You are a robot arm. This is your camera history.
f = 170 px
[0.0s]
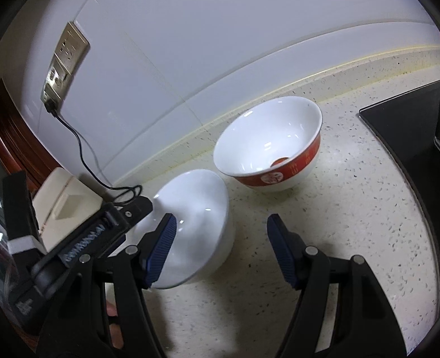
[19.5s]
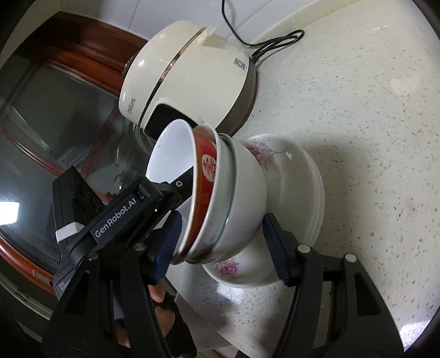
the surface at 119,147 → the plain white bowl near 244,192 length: 50.7 cm
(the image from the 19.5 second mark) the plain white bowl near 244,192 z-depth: 9.6 cm
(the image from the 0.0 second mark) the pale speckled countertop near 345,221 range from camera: 9.8 cm
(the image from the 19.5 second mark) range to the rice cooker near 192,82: 18.1 cm
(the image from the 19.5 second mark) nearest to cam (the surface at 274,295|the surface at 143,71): The surface at 274,295
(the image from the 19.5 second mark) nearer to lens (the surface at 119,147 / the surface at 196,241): The surface at 196,241
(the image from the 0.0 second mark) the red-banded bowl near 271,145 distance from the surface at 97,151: 38.8 cm
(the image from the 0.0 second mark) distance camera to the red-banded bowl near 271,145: 18.4 cm
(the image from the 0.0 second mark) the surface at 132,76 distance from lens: 20.7 cm
